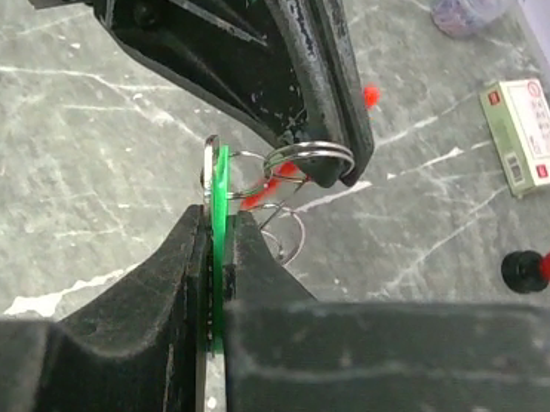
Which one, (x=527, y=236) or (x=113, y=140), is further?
(x=527, y=236)

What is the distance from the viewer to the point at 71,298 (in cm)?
43.5

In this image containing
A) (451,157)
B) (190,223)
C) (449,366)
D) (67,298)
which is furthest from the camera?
(451,157)

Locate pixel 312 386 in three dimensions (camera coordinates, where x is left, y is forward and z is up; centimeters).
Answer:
(-0.2, 3.3, -1.0)

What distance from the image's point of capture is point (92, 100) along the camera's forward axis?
0.470m

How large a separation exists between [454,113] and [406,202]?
118 millimetres

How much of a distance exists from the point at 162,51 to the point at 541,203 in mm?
557

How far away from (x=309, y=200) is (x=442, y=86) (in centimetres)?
20.4

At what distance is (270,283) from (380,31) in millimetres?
544

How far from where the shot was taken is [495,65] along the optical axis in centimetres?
64.0

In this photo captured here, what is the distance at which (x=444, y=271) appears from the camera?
0.559 meters

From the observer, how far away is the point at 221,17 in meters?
0.139

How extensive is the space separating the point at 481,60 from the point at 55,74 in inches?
17.41

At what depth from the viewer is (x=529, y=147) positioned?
581 mm

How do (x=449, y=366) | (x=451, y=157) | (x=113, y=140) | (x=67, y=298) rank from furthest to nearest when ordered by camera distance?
1. (x=451, y=157)
2. (x=113, y=140)
3. (x=67, y=298)
4. (x=449, y=366)

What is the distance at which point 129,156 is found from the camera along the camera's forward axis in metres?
0.472

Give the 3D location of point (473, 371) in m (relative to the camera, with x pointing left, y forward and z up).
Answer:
(-0.011, 0.034, -0.009)

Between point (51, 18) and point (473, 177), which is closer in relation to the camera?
point (51, 18)

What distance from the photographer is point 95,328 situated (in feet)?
0.250

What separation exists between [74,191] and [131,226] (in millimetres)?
51

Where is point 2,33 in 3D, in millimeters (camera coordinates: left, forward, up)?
(224, 453, 141)

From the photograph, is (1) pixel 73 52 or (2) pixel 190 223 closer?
(2) pixel 190 223

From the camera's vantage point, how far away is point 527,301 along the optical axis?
1.923 feet
